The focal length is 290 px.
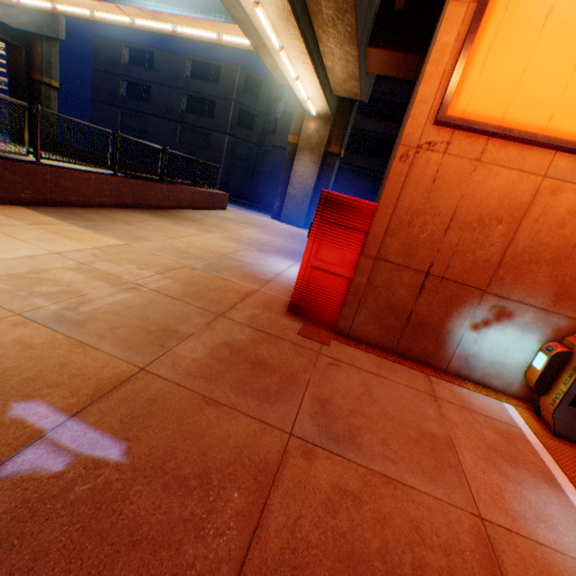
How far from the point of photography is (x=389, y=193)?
12.7 feet

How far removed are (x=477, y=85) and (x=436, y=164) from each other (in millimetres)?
855

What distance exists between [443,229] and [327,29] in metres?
8.94

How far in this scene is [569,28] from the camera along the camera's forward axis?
291 cm

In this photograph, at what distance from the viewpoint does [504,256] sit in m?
3.71

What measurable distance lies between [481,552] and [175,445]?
2.18 metres

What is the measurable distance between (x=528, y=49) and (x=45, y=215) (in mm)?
8678

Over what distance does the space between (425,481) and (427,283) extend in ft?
8.19

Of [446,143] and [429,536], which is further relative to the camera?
[446,143]

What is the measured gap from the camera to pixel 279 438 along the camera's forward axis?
2.35m

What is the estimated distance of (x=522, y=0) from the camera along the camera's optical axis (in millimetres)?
2955

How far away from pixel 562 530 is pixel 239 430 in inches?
103

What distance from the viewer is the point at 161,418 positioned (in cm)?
223

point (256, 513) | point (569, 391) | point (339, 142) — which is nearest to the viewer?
point (256, 513)

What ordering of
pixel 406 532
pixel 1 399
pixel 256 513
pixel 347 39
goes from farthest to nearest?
pixel 347 39
pixel 1 399
pixel 406 532
pixel 256 513

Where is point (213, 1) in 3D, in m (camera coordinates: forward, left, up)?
(11.98, 3.09, 11.92)

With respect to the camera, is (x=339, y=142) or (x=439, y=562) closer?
(x=439, y=562)

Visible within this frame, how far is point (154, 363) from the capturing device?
281 cm

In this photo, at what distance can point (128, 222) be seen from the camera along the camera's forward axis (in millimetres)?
7773

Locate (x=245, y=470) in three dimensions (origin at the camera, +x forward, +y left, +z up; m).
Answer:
(2.02, 0.30, -1.28)

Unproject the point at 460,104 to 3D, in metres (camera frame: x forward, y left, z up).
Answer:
(3.29, -1.97, 2.10)

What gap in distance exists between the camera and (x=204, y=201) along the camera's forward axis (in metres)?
13.8

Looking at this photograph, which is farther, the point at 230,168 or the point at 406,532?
the point at 230,168
